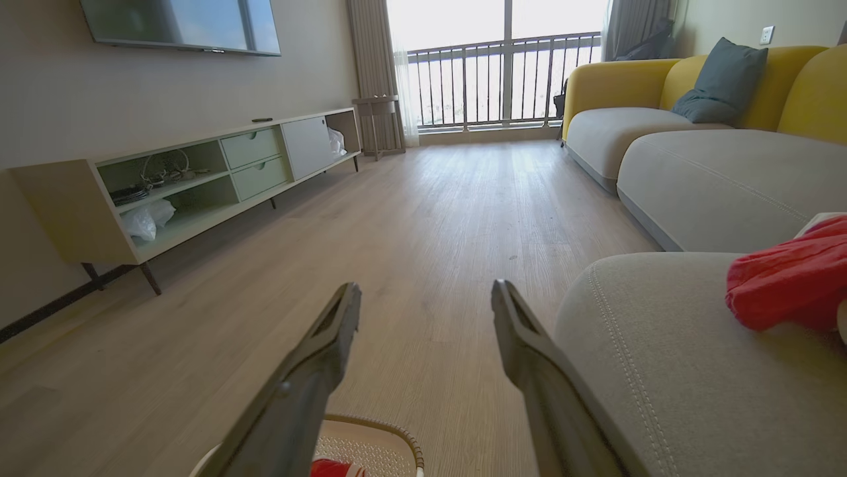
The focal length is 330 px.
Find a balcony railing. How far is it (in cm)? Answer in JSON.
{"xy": [484, 83], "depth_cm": 328.2}
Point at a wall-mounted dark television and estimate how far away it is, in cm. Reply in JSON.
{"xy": [201, 25], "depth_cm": 150.6}
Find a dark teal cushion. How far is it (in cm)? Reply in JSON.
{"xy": [716, 103], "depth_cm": 136.9}
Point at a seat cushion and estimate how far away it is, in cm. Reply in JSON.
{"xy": [718, 395], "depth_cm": 25.0}
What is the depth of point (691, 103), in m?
1.508
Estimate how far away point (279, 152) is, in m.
1.725
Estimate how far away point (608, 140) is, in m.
1.571
